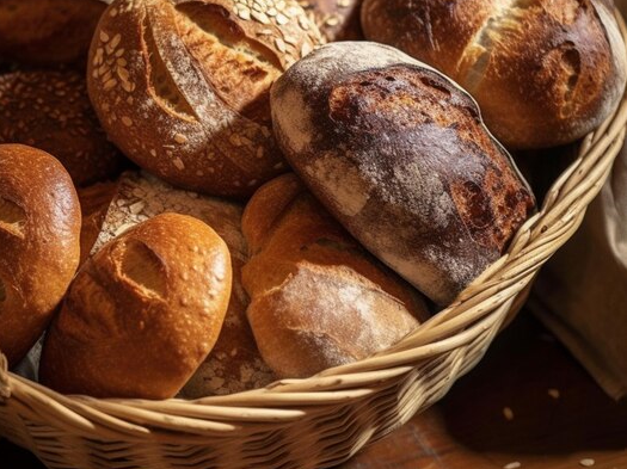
Q: Tell me the width of the crusty bread roll at (400, 161) in the real world. Reply in plain English.
A: 9.9 cm
Q: Please compute the straight-line distance between the crusty bread roll at (400, 161) and the dark brown crust at (505, 34). Reply in plain English.
A: I'd say 13.1 cm.
